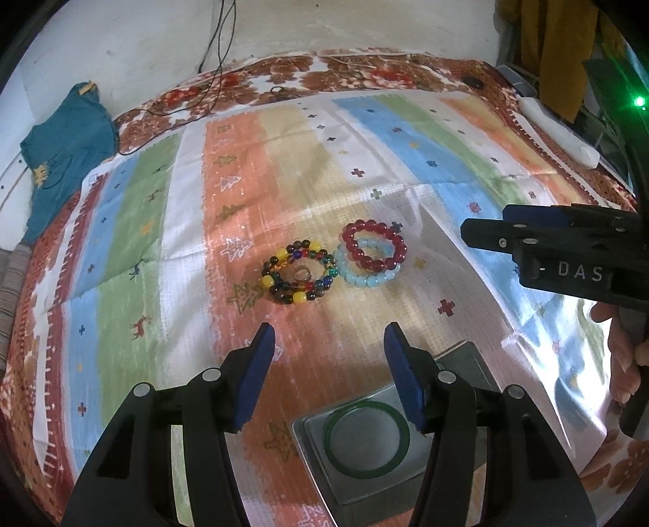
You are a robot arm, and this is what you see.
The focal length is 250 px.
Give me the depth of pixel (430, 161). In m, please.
Roughly 0.374 m.
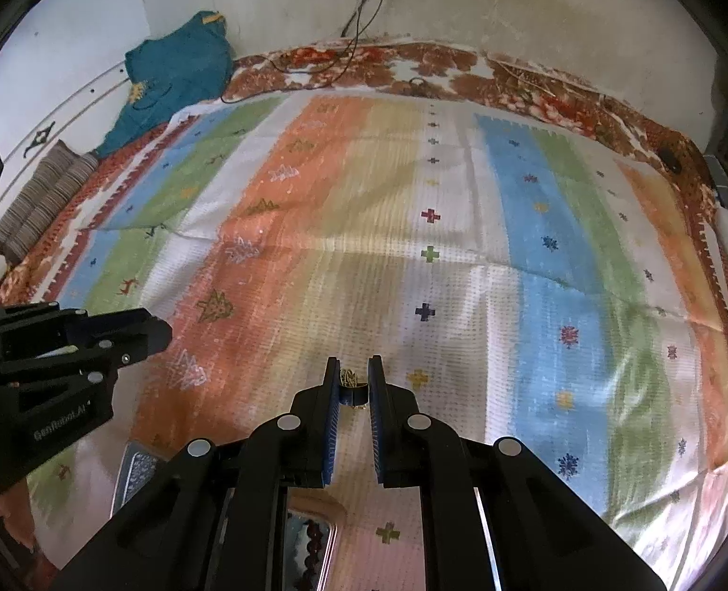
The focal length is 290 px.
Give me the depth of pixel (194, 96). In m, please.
Roughly 0.538 m.
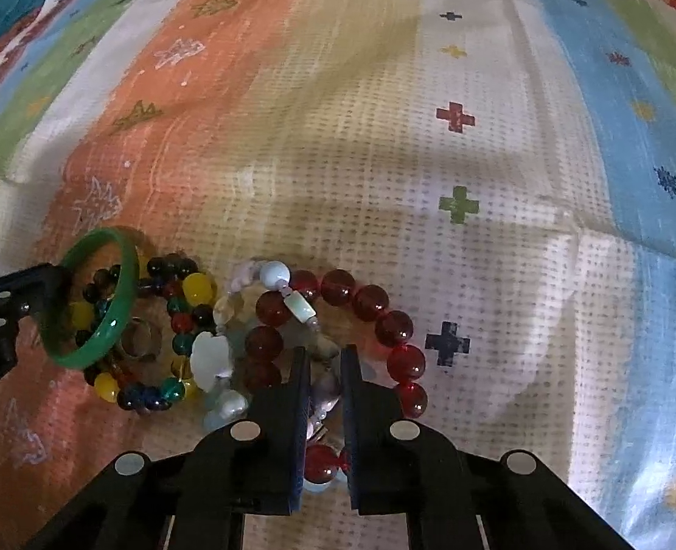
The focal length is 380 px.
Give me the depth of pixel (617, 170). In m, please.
Roughly 0.153 m.
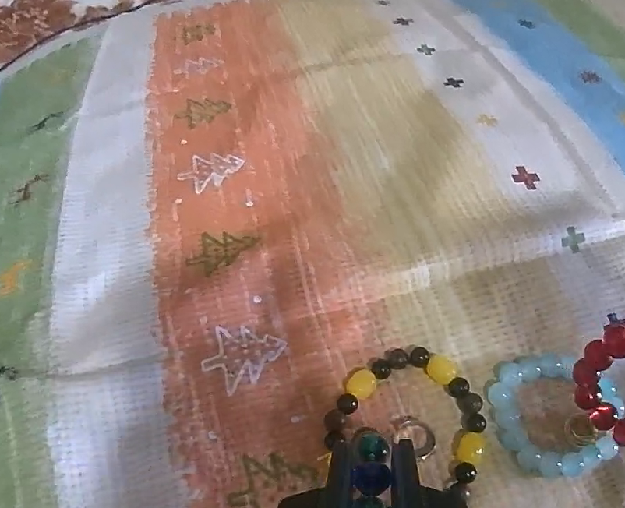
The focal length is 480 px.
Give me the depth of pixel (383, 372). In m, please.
Roughly 0.213 m.
